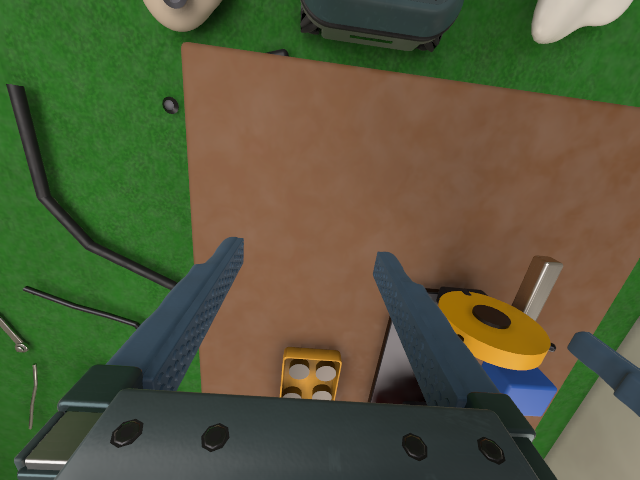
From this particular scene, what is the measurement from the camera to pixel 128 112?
1037 mm

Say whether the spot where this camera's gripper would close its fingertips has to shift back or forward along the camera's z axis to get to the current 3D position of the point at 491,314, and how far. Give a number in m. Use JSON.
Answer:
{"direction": "forward", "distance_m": 0.121}

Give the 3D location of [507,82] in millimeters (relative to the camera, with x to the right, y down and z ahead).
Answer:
(715, -601, 1034)

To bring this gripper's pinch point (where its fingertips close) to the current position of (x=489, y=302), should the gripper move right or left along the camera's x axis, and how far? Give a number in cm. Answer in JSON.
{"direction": "right", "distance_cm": 20.6}

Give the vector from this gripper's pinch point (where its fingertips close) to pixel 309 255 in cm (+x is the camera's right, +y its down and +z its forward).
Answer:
(-1.0, 1.3, 24.3)

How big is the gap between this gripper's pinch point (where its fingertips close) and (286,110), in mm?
243

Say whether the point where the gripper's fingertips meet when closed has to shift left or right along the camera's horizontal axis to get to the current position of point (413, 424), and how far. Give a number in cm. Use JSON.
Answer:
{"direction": "right", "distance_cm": 2.5}

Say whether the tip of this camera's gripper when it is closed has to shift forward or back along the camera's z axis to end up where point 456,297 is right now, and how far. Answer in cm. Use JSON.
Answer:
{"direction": "forward", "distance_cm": 15.4}

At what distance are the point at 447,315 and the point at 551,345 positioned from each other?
0.099 m

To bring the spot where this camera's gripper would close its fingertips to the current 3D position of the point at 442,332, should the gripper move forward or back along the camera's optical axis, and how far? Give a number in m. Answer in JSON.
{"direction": "back", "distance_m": 0.068}

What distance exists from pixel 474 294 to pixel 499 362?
0.327 ft

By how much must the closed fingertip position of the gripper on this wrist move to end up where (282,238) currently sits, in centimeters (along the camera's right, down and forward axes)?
(-4.9, -1.3, 23.2)

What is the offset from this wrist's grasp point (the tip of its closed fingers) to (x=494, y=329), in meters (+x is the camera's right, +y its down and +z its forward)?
(0.181, 0.079, 0.104)

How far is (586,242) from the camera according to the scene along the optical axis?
1.363ft

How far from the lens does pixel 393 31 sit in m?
0.802

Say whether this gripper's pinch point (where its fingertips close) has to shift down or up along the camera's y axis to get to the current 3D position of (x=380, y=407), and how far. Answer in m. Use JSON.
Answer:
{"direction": "down", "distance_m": 0.025}

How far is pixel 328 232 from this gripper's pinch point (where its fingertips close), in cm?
23.2

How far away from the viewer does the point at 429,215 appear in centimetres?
39.2

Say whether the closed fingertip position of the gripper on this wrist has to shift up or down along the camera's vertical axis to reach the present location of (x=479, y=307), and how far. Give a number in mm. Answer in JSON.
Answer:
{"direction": "down", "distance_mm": 64}
